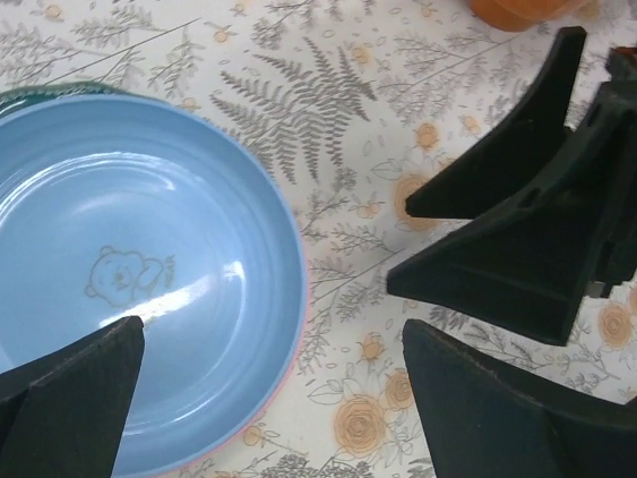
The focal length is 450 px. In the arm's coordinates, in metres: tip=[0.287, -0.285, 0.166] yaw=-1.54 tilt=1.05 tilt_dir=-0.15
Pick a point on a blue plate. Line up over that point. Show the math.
Blue plate: at (89, 210)
Spot straight below the gripper: (212, 334)
Error right in the picture ≈ -0.071 m
Error up in the picture ≈ 0.068 m
Picture right, in the arm's axes = (cos(yaw), sin(yaw)) = (cos(-1.54), sin(-1.54)) = (0.031, -1.000)
Picture up, in the arm's axes = (-sin(yaw), cos(yaw)) = (1.000, 0.031)
Move = error right · picture right + error up · picture up = -0.071 · (0.031, -1.000) + 0.068 · (1.000, 0.031) = (0.066, 0.073) m
Goal = tip + move = (0.287, -0.285) + (0.066, 0.073) = (0.353, -0.212) m
Distance to move = √(0.066² + 0.073²) = 0.098 m
Lined up already (within 0.02 m)? 0.098 ≥ 0.02, so no
